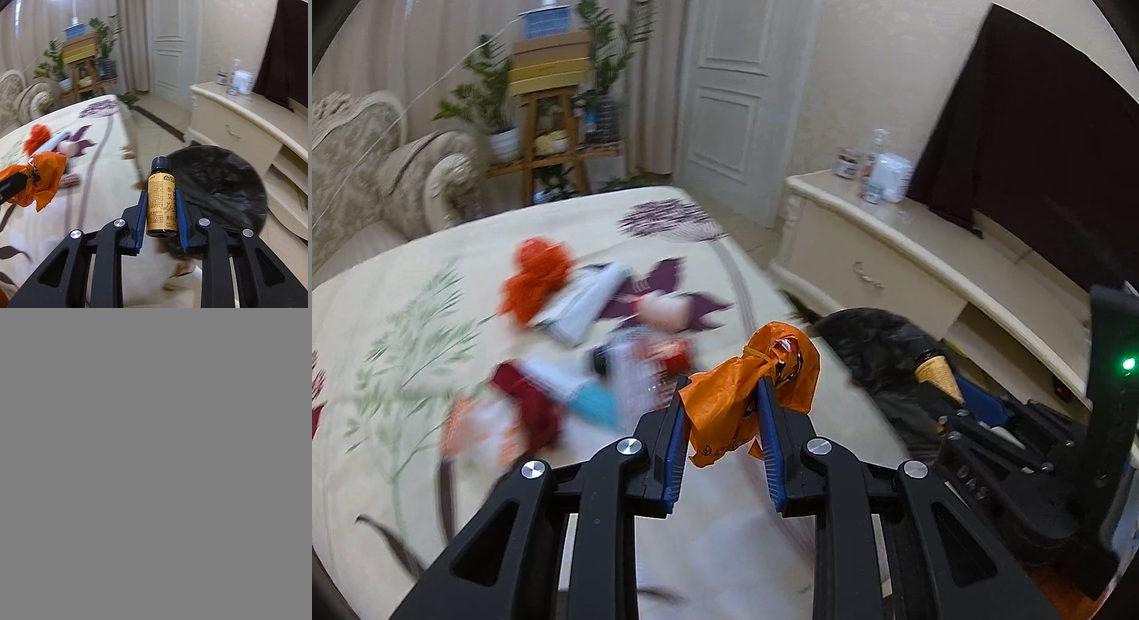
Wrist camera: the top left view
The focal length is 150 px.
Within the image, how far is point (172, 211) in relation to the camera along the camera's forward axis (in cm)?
10.0

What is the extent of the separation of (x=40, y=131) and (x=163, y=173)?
0.303 m

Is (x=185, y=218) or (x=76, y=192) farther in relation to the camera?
(x=76, y=192)

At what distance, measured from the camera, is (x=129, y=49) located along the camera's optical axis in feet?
5.308

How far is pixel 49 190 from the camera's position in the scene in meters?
0.113

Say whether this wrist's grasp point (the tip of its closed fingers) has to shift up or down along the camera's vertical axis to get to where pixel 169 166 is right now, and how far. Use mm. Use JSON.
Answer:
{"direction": "up", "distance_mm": 30}

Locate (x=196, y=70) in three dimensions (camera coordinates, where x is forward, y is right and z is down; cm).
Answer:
(130.6, 43.0, -88.7)

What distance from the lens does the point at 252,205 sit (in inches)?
10.05

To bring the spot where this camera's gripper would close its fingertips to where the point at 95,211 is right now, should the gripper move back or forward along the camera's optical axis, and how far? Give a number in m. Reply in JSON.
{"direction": "forward", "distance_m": 0.025}

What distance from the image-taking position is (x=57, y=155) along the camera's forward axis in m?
0.122

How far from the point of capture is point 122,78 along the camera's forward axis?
1809 millimetres

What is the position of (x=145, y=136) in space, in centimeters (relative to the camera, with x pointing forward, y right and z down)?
(132.9, -7.5, -16.1)

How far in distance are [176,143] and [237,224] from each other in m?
1.010

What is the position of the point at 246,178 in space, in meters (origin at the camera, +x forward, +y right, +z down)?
(0.305, 0.230, 0.060)

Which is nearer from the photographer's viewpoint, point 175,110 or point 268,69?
point 268,69

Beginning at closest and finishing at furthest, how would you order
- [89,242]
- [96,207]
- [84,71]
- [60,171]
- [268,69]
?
[89,242] → [60,171] → [96,207] → [268,69] → [84,71]

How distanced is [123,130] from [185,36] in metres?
1.535

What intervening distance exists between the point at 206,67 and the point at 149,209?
4.994ft

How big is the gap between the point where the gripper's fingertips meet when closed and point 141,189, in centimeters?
5.3

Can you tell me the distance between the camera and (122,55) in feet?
5.310

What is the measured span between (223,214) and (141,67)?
2.092 metres

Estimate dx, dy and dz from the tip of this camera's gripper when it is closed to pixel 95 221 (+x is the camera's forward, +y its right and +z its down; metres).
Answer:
(0.016, -0.074, 0.036)

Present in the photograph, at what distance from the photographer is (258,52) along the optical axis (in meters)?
0.703

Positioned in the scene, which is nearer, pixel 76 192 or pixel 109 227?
pixel 109 227

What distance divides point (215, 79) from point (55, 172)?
149.2 cm

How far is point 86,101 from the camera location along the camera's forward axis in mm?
420

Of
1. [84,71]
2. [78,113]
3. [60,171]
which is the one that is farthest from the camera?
[84,71]
